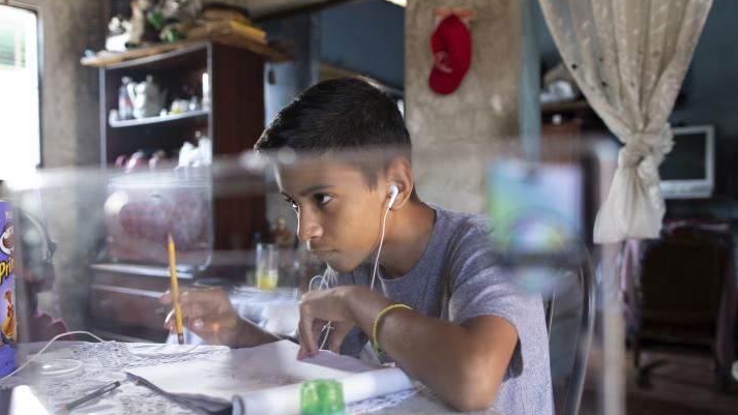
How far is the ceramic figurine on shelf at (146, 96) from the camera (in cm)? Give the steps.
Endpoints: (147, 75), (147, 118)
Actual size ~ 25.4 cm
Size in pixels = 118 - 75 = 43 px
Focal length ~ 590 px
Depth = focal length * actual size / size in pixels = 590 * 25.4 / 43 = 348.5 cm
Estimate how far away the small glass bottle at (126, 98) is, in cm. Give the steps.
Endpoints: (125, 76), (125, 119)
Actual size ~ 26.3 cm
Size in pixels = 119 - 76 = 43 px
Depth = focal length * actual size / size in pixels = 590 * 26.3 / 43 = 360.9 cm
